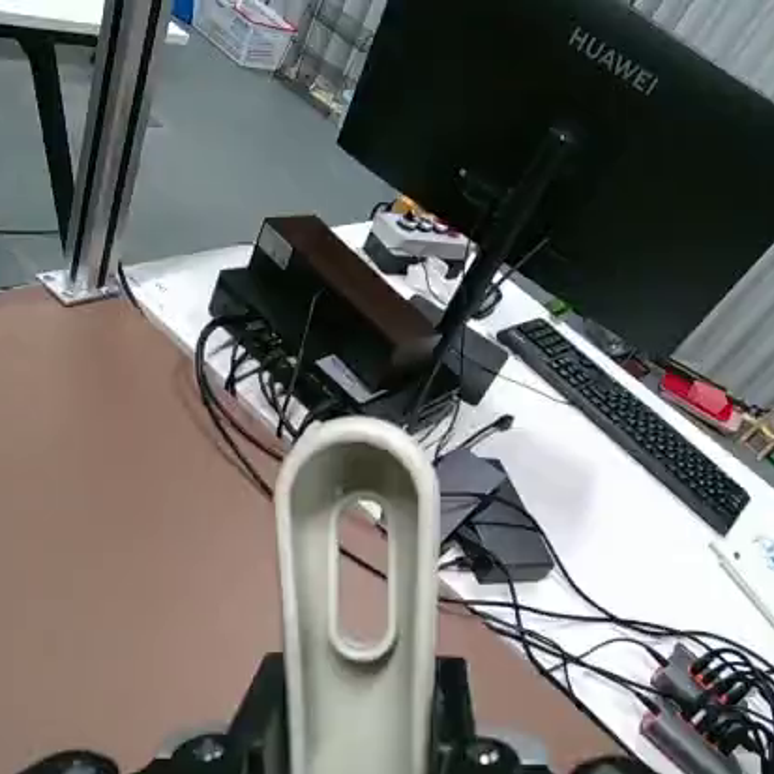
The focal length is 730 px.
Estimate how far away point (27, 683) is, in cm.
47.2
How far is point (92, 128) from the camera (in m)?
0.667
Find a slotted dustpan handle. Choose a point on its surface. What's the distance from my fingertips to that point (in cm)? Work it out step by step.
Where the fingertips would meet: at (367, 696), depth ≈ 15.6 cm
Slotted dustpan handle: at (358, 694), depth ≈ 14.7 cm
Ahead = object depth - fingertip depth = 14.7 - 15.6 = -0.9 cm
Right of the fingertips ≈ -0.1 cm
Down from the fingertips ≈ -0.3 cm
Total distance = sqrt(ahead^2 + right^2 + down^2) = sqrt((-0.9)^2 + (-0.1)^2 + (-0.3)^2) = 1.0 cm
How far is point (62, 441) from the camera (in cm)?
62.2
